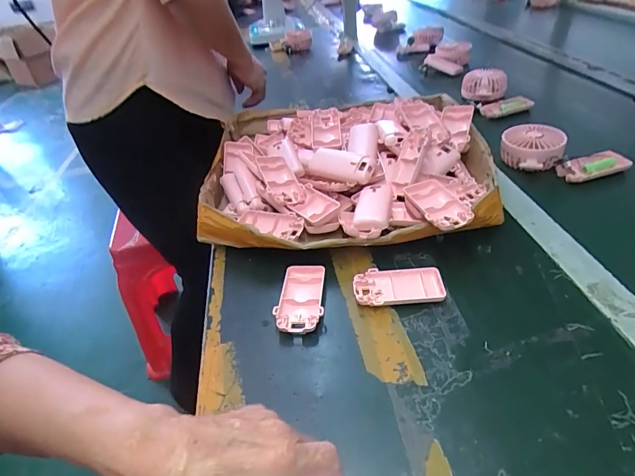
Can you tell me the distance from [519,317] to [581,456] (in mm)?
133

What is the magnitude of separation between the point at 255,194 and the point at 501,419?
1.320 feet

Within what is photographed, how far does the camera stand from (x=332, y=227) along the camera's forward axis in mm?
515

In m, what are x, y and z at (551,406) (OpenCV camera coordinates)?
(0.194, 0.139, 0.336)

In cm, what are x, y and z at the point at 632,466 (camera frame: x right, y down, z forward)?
(22.8, 16.5, 29.4)

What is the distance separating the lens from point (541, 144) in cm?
61.3

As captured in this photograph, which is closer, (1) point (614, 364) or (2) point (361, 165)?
(1) point (614, 364)

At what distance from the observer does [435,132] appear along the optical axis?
1.914 feet

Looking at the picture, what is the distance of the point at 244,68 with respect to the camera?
776 millimetres

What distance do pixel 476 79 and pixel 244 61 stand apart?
486mm

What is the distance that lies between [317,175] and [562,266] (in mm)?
331

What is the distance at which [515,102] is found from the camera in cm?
80.1

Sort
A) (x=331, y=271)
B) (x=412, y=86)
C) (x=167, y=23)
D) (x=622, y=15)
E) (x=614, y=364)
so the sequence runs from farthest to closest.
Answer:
(x=622, y=15) > (x=412, y=86) > (x=167, y=23) > (x=331, y=271) > (x=614, y=364)

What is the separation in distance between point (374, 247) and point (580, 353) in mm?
229

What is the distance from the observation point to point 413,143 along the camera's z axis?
55.7 centimetres

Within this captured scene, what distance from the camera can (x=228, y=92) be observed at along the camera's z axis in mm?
875

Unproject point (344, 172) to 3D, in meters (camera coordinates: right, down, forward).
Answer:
(0.038, -0.091, 0.565)

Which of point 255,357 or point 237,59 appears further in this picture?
point 237,59

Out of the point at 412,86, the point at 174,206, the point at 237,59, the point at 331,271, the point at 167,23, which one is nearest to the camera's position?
the point at 331,271

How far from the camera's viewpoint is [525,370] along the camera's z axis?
14.32 inches

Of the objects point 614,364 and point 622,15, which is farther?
point 622,15

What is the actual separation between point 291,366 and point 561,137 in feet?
1.762

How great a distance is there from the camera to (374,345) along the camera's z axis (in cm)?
40.1
